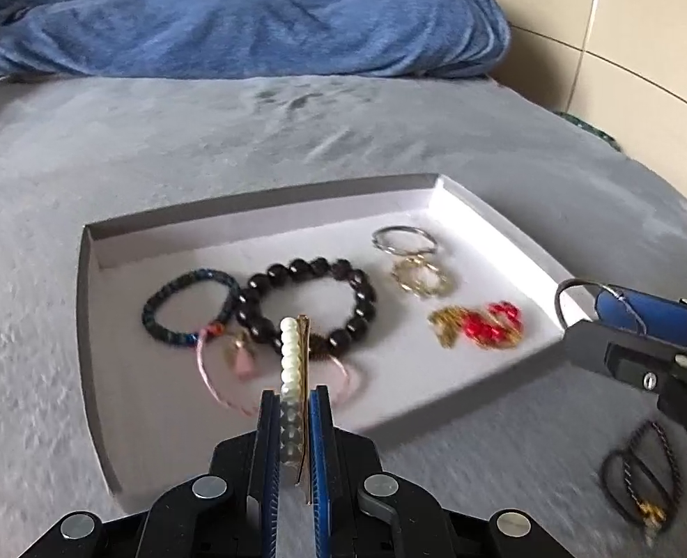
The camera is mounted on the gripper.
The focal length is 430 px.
The point at 184,154 — depth? Use cm.
about 43 centimetres
Need depth of the point at 226,200 from the camera. Use cm.
about 29 centimetres
Okay, the point at 345,120 versus the point at 572,405: which one's closer to the camera?
the point at 572,405
the depth at the point at 47,345? Use cm.
about 21 centimetres
Need depth of the point at 463,481 from the camera. Use cm.
about 18 centimetres
Report the point-to-point distance between the point at 572,405 and the point at 463,481. Use cm.
about 10 centimetres
